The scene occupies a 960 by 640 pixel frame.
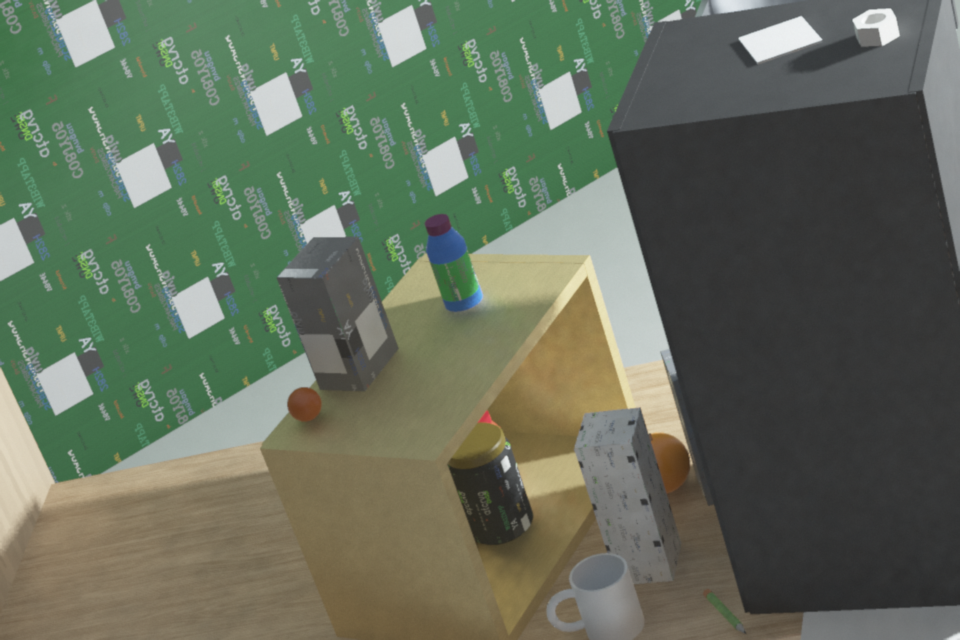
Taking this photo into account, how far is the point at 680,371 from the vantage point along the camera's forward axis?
2.305m

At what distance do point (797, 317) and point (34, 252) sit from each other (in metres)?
2.532

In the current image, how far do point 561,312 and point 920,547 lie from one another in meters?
0.584

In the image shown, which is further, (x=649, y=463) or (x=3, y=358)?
(x=3, y=358)

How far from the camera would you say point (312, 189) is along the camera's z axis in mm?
4750

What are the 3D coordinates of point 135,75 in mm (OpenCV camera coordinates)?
(-698, -495, 4445)

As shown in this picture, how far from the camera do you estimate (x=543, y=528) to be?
2688 mm

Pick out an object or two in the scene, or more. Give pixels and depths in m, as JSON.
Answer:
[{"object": "box", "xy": [628, 493], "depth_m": 2.499}, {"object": "ball", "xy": [304, 404], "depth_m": 2.506}]

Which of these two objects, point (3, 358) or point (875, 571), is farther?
point (3, 358)

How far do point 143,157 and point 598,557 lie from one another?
2250 millimetres

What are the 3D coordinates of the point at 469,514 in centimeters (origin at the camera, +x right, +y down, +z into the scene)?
(-1.3, 23.6, 266.6)

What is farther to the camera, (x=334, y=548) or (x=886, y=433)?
(x=334, y=548)

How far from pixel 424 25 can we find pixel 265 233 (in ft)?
1.878

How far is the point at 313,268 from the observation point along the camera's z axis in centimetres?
249.7

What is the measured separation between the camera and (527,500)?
2689mm

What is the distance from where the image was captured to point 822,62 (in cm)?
215.8

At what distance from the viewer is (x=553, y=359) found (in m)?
2.777

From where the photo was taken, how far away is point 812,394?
227.3 cm
